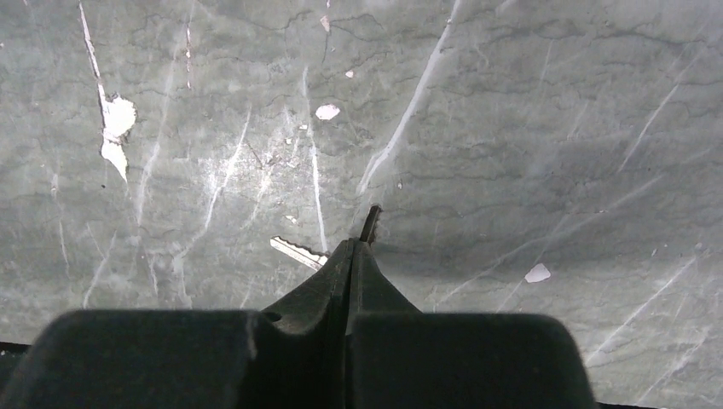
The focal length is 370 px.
Q1. Report the point-to-point distance between the point at column 122, row 339 and the point at column 583, row 239.
A) 0.326 m
B) 0.690 m
C) 0.154 m
A1. C

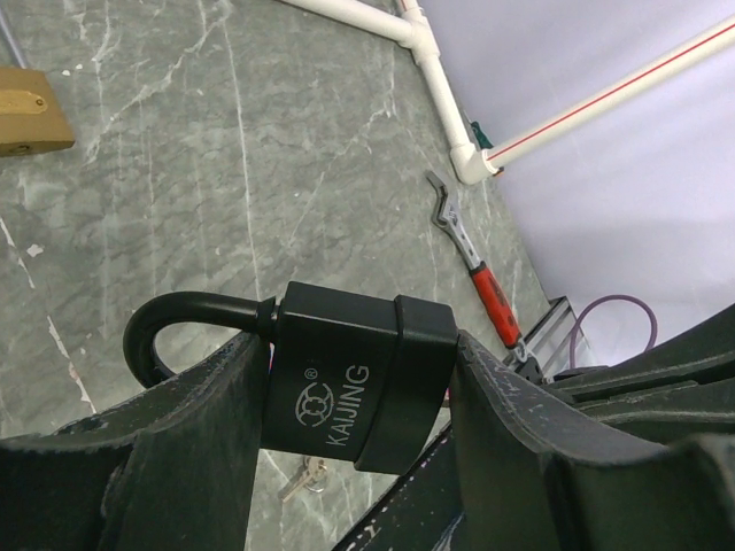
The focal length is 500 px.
Q2. Report the point-to-point distance between the point at column 294, row 413 and the point at column 71, row 352.
A) 0.194 m
B) 0.416 m
C) 0.890 m
A2. A

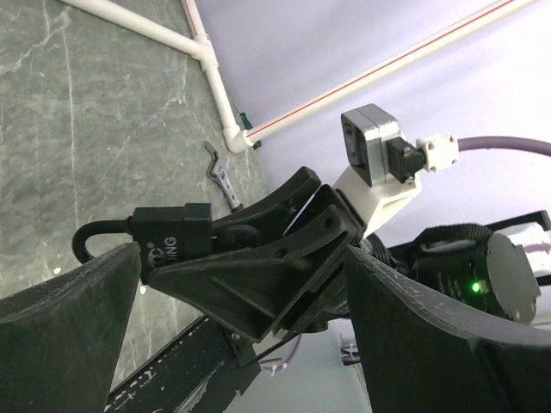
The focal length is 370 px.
Q3. Report the point-to-point distance between the point at column 480, row 218 and the point at column 288, row 128.
A) 0.209 m
B) 0.424 m
C) 0.858 m
A3. B

